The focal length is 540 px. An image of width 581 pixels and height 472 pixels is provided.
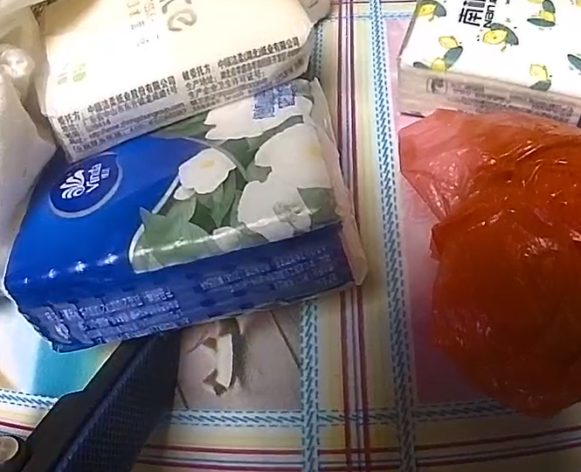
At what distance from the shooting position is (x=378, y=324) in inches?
4.61

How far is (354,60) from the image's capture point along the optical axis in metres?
0.157

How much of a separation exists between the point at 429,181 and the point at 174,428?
0.078 meters

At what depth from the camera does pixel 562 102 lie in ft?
0.378

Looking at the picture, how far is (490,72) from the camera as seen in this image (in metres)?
0.119

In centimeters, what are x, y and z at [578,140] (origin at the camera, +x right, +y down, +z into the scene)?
(5.7, -1.9, 9.5)

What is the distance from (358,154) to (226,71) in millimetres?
44

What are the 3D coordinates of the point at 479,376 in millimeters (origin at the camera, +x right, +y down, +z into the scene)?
(33, 26, 90)

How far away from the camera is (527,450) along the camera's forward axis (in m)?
0.098

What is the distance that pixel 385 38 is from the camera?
0.160 meters

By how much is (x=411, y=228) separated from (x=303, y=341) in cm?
3.7

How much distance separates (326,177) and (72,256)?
0.171 feet

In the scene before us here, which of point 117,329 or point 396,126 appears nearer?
point 117,329

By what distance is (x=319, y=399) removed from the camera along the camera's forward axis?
11.2cm

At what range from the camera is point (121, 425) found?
0.311 ft

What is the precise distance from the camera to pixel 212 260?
0.100 m

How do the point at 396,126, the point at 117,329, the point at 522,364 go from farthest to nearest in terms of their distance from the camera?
the point at 396,126
the point at 117,329
the point at 522,364

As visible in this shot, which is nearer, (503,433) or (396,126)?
(503,433)

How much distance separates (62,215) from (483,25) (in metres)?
0.110

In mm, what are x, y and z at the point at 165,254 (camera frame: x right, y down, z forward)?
(-23, 4, 98)

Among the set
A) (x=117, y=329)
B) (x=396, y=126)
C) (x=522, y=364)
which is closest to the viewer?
(x=522, y=364)

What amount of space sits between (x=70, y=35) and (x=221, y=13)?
0.037 metres
